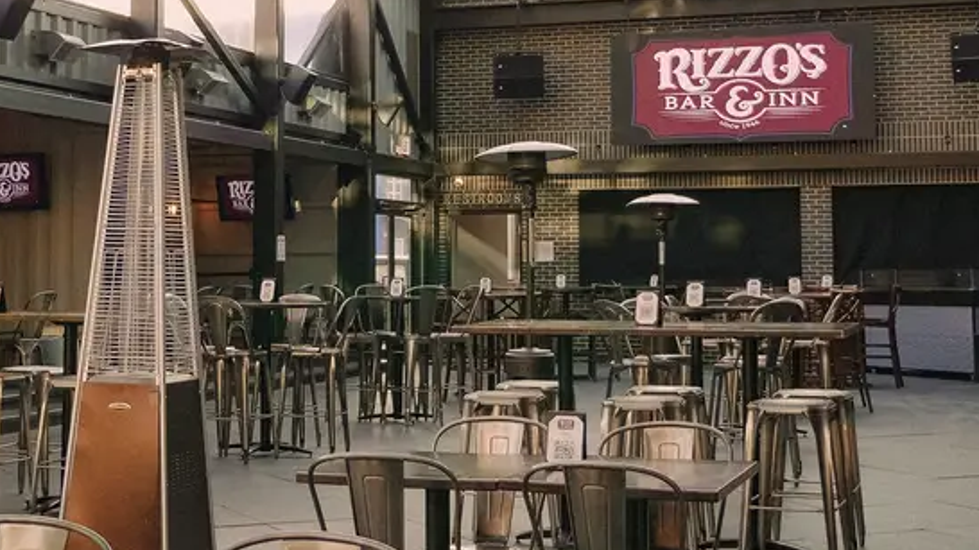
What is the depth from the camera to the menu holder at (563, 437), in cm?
450.0
